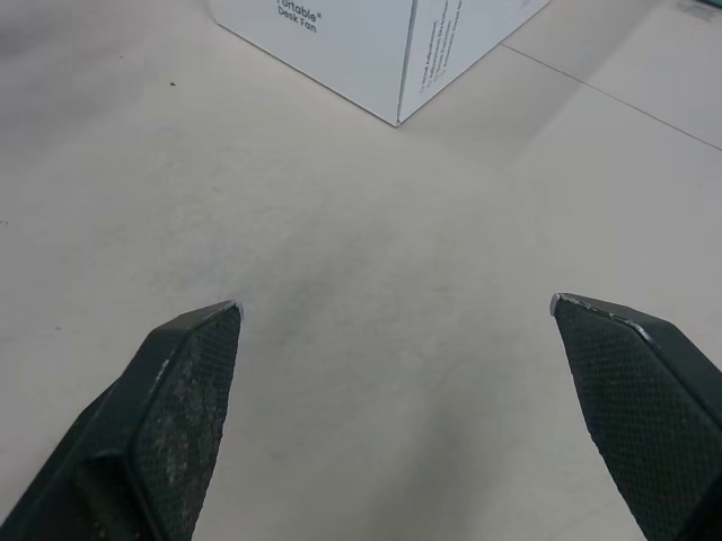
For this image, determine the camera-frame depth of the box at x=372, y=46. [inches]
Around 8.5 in
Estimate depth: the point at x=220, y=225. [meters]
Around 0.203 m
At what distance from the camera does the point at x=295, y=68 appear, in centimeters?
Around 26.9 cm
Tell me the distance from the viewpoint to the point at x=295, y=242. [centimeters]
Around 20.0 cm
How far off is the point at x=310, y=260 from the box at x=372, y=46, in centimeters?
Around 11.2 cm
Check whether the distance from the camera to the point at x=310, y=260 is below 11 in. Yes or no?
Yes
